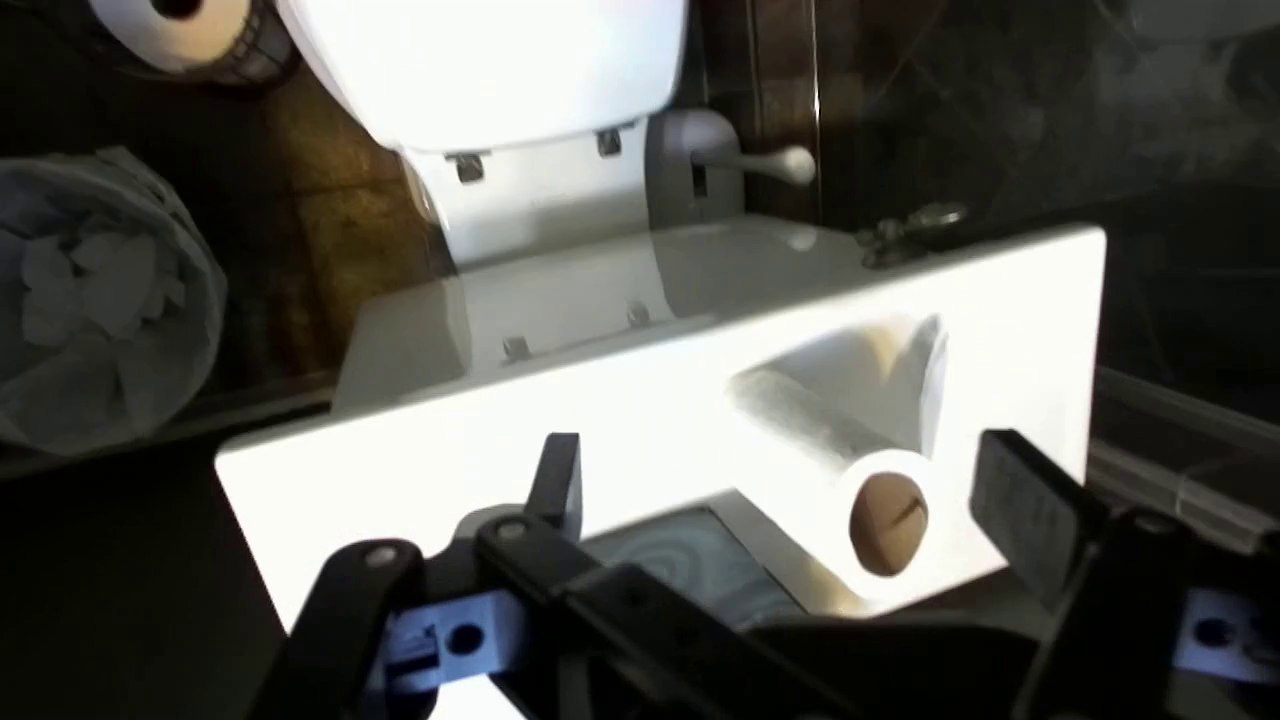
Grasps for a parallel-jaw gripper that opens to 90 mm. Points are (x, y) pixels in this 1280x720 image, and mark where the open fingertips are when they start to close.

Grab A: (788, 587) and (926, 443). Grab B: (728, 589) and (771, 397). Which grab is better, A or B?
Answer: A

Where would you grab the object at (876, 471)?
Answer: [[826, 582], [864, 398]]

